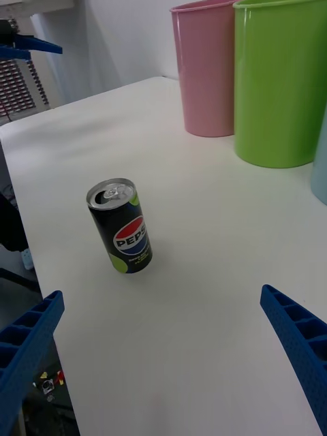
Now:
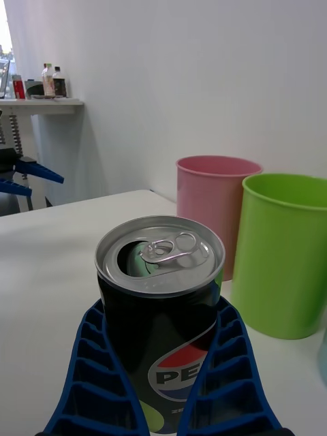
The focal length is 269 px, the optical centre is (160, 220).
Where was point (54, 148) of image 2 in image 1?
[64, 59]
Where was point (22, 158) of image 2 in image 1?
[18, 33]
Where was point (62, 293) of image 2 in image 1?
[81, 160]
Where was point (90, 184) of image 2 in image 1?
[106, 89]
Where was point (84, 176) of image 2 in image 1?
[98, 82]
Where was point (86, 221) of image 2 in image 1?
[99, 109]
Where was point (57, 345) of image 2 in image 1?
[80, 191]
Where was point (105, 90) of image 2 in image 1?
out of view
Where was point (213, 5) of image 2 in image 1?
out of view
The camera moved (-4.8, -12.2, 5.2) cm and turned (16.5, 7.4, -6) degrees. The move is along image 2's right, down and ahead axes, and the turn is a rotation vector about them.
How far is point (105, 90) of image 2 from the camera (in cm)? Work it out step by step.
Same point in image 1: out of view, so can't triangulate
Estimated depth ≈ 118.3 cm
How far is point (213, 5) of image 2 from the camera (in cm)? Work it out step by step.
Same point in image 1: out of view, so can't triangulate
Estimated depth ≈ 63.0 cm
